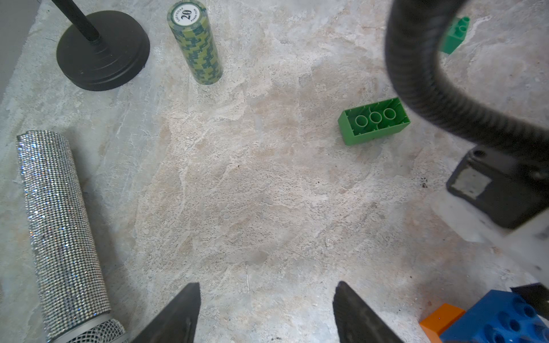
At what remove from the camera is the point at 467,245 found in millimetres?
185

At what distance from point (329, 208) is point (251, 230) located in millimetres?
82

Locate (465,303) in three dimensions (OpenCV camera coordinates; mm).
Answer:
(180, 104, 173)

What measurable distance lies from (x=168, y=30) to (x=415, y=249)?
392 mm

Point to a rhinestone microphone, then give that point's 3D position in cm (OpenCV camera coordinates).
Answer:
[59,223], at (-18.1, 3.5, 16.7)

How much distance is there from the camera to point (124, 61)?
23.9 centimetres

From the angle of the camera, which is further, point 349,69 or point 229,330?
point 349,69

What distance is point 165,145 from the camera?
0.727 ft

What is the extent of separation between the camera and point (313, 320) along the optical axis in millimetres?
171

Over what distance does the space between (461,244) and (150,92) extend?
37.7 cm

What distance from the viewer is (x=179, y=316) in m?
0.071

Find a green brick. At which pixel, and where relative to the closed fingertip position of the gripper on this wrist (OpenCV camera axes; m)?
(374, 119), offset (0.116, -0.111, 0.112)

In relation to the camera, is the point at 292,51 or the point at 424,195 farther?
the point at 292,51

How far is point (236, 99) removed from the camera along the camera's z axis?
0.774 feet

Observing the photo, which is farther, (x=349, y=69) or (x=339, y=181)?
(x=349, y=69)

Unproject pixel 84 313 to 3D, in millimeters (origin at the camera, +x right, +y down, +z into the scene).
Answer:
(-138, 95, 145)

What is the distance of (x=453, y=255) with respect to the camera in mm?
183

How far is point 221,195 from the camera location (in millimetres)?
204

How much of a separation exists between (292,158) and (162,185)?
144 mm
